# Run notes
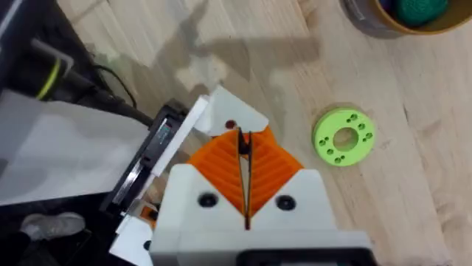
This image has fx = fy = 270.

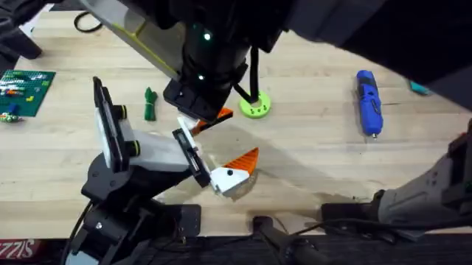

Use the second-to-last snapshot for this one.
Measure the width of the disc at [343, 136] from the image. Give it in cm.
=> 8.5 centimetres
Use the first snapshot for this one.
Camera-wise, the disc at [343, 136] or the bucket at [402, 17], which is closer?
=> the bucket
